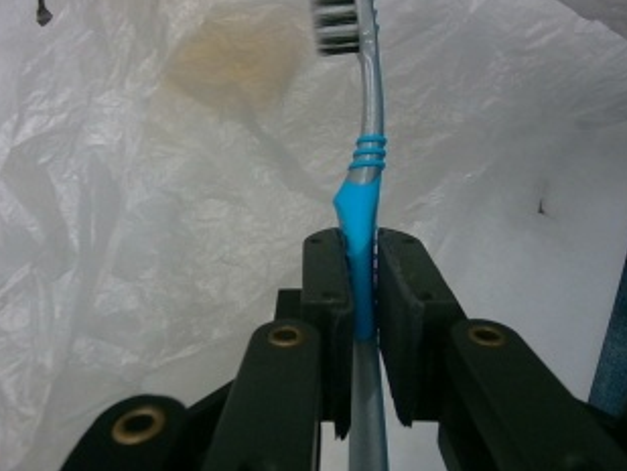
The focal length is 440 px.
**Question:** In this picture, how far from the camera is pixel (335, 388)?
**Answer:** 7.6 centimeters

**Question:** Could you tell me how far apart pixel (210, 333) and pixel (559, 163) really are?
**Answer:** 21.2 centimeters

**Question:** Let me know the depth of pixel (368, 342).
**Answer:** 9.6 centimeters

